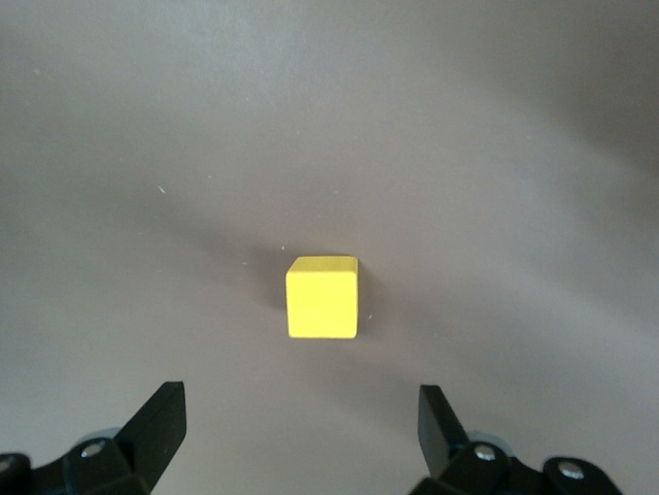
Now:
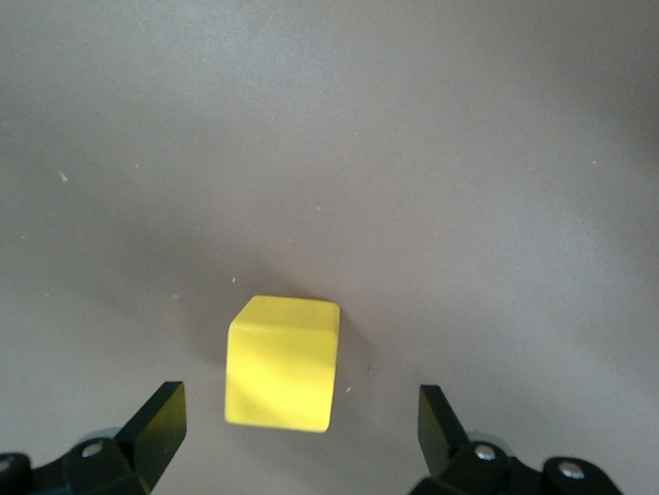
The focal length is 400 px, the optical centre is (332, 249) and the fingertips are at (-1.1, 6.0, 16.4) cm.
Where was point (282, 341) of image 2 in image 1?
[320, 281]
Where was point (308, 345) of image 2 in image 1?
[337, 282]
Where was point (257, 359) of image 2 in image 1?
[305, 295]
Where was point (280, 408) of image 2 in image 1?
[323, 326]
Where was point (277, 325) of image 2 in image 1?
[316, 272]
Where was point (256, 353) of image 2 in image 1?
[304, 291]
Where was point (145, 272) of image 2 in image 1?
[222, 249]
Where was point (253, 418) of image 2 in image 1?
[306, 333]
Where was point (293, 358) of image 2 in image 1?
[328, 293]
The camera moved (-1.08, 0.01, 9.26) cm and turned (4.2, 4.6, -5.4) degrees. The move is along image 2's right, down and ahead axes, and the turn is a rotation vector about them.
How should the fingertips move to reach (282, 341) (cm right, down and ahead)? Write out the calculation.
In image 1: (320, 281)
Lens distortion: small
Corrected for the turn = (320, 281) rotated by (-4.2, -4.6, 5.4) degrees = (283, 308)
Shift in y = 308 - 341 = -33 px
Pixels from centre = 308 - 249 = 59 px
Depth = (focal length × move down - pixels from centre × move ahead) / shift = (400 × 0.01 - 59 × 9.26) / (-33) = (4 - 546.34) / (-33) = -542.34 / (-33) = 16.4 cm
Right of the camera = (x - centre x) × depth / focal length = (282 - 332) × 16.4 / 400 = -2.0 cm
Down from the camera = (y - centre y) × depth / focal length = (341 - 249) × 16.4 / 400 = 3.8 cm
From the fingertips = (right, down, depth) - fingertips = (-2.0, 3.8, 16.4) - (-1.1, 6.0, 16.4) = (-0.9, -2.2, 0.0) cm
Between the fingers? no
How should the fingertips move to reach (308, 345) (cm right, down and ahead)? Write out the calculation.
In image 1: (337, 282)
Lens distortion: small
Corrected for the turn = (337, 282) rotated by (-4.2, -4.6, 5.4) degrees = (300, 311)
Shift in y = 311 - 345 = -34 px
Pixels from centre = 311 - 249 = 62 px
Depth = (focal length × move down - pixels from centre × move ahead) / shift = (400 × 0.01 - 62 × 9.26) / (-34) = (4 - 574.12) / (-34) = -570.12 / (-34) = 16.8 cm
Right of the camera = (x - centre x) × depth / focal length = (308 - 332) × 16.8 / 400 = -1.0 cm
Down from the camera = (y - centre y) × depth / focal length = (345 - 249) × 16.8 / 400 = 4.0 cm
From the fingertips = (right, down, depth) - fingertips = (-1.0, 4.0, 16.8) - (-1.1, 6.0, 16.4) = (0.1, -2.0, 0.4) cm
Between the fingers? no
